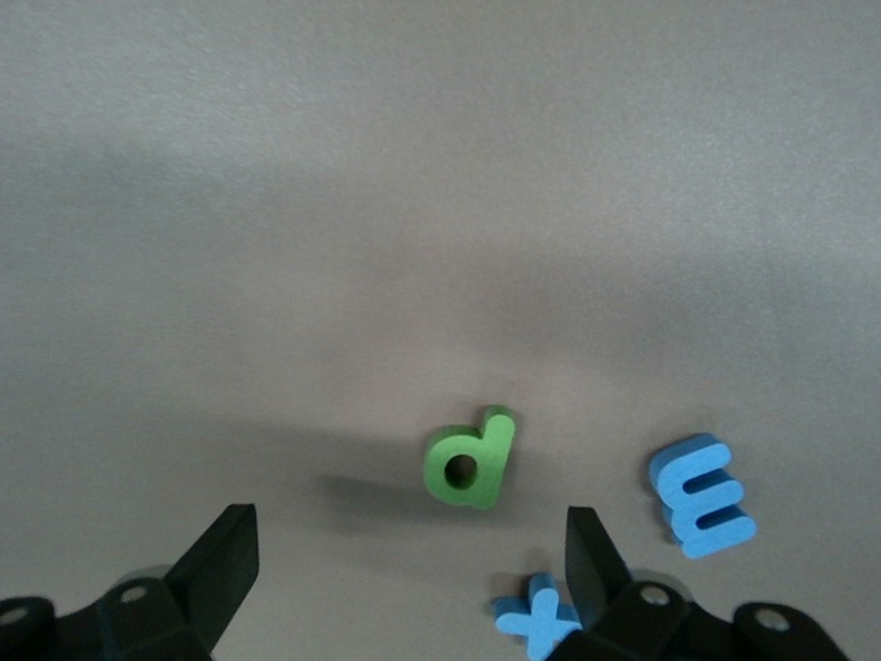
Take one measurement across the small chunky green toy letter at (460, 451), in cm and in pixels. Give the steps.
Real span ≈ 2.3 cm
Opposite edges: (431, 444), (506, 463)
Span in pixels = √((506 - 431)² + (463 - 444)²) = 77 px
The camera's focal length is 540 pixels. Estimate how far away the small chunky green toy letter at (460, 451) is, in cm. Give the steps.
Distance = focal length × real span / span in pixels = 540 × 2.3 / 77 = 16.1 cm
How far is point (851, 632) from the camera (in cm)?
18.2
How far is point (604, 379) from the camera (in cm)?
16.1
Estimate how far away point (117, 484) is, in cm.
17.3
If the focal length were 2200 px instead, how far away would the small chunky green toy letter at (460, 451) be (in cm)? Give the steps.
Distance = focal length × real span / span in pixels = 2200 × 2.3 / 77 = 65.7 cm
